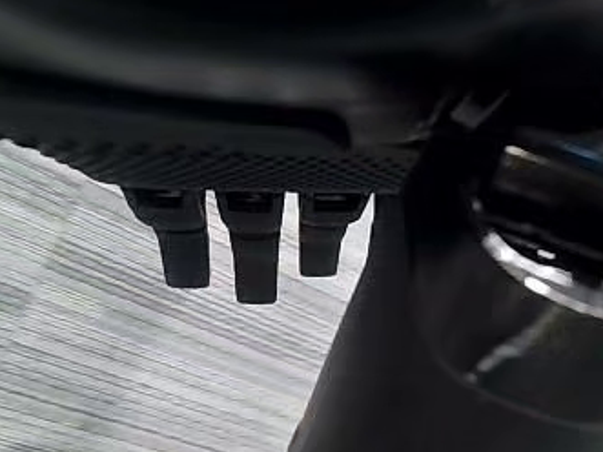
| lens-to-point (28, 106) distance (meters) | 0.064 |
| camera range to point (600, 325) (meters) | 0.059 |
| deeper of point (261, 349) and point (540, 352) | point (261, 349) |
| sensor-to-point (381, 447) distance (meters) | 0.072 |
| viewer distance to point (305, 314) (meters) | 0.652 |
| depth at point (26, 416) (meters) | 0.514 |
